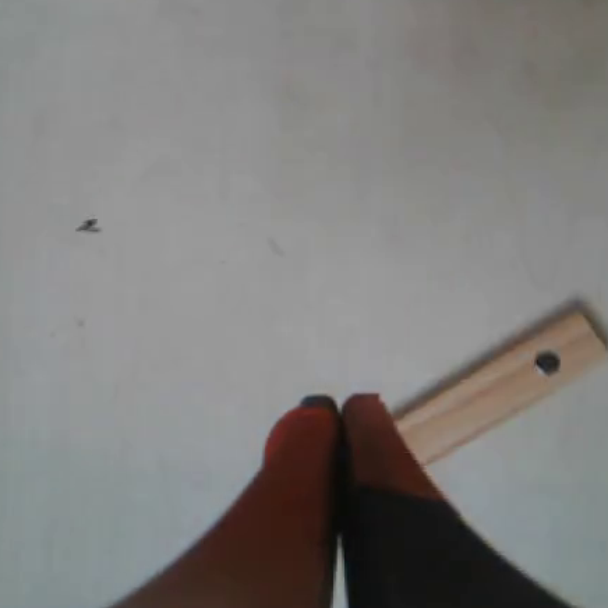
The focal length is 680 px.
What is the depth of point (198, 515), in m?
0.242
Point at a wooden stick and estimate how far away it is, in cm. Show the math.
Position in the image: (562, 349)
Edges: (487, 362), (517, 411)
Size in pixels = sqrt((517 - 487)**2 + (411 - 362)**2) = 57 px
Physical size ~ 1.9 cm
Distance from the camera = focal length * physical size / size in pixels = 680 * 1.9 / 57 = 22.7 cm
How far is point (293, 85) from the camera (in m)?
0.239
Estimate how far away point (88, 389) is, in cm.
24.8
